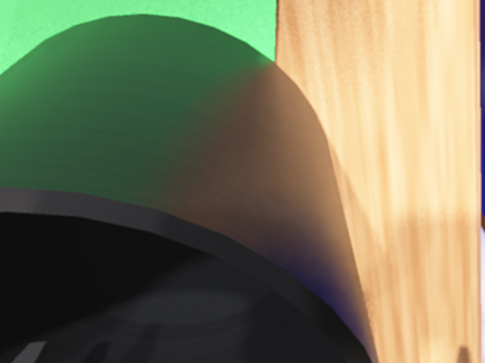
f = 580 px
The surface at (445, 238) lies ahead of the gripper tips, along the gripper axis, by 2.0 inches.
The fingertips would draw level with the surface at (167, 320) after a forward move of 1.6 inches.
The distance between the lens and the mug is 2.8 inches.
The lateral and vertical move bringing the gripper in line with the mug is 0.6 inches left and 2.2 inches up.
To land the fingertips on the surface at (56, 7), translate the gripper 2.1 inches left, 2.3 inches up and 1.8 inches forward.
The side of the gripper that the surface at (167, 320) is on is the left.
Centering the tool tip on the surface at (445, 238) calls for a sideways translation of 1.7 inches right.
